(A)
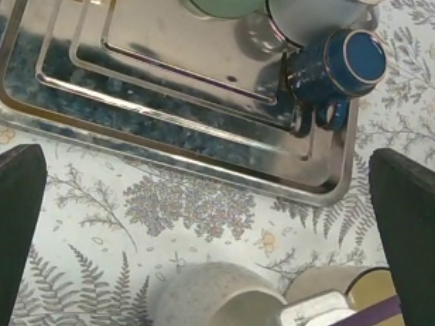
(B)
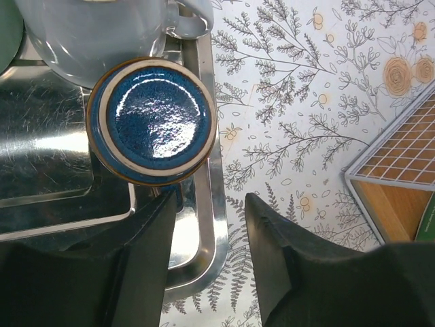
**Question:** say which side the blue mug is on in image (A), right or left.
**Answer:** Right

